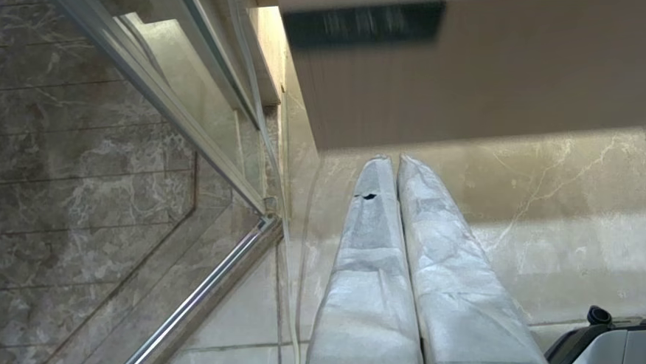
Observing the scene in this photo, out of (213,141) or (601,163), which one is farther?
(601,163)

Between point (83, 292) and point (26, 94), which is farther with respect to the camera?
point (26, 94)

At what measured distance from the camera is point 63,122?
2.405 ft

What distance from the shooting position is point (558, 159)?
69.7 centimetres

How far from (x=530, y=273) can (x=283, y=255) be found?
346 mm

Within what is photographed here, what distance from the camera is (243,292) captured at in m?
0.662

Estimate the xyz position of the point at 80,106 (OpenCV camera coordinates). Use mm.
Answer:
(-361, -111, 740)

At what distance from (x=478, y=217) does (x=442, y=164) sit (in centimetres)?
9.4

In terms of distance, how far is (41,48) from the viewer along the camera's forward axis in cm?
77.1

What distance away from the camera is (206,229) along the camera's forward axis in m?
0.668

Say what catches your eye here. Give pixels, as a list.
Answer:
- glass shower screen [123,56]

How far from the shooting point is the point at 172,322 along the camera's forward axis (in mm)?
624

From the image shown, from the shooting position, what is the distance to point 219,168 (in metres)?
0.455

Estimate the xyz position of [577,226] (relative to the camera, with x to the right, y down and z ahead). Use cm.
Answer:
(36.2, 6.4, 66.7)

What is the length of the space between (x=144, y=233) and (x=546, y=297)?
55.9 cm

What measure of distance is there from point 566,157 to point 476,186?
0.475 feet

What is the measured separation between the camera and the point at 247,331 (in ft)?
2.111

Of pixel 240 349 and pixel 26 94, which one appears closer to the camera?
pixel 240 349
